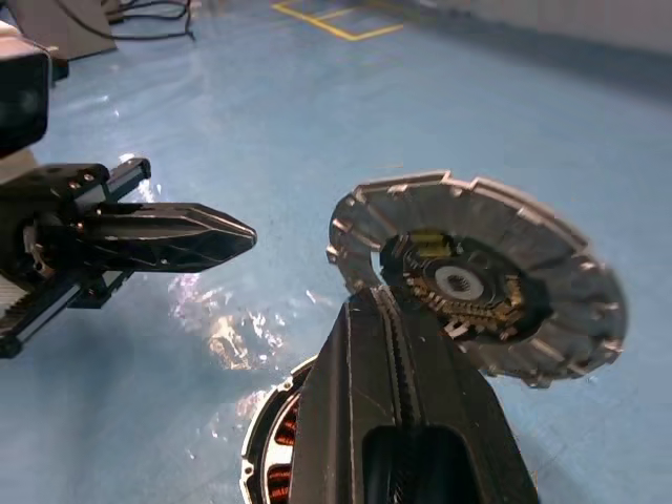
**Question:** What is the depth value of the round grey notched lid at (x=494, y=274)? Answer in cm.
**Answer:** Roughly 10.3 centimeters from the viewpoint.

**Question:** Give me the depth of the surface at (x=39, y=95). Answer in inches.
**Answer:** Depth: 6.2 inches.

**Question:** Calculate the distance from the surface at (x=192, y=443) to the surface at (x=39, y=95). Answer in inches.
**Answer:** Around 6.2 inches.

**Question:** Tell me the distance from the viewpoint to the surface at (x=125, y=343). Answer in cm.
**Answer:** Depth: 22.5 centimeters.

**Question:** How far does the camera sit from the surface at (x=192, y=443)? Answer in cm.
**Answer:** 18.3 centimeters.

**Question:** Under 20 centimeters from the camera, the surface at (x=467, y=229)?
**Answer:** Yes.

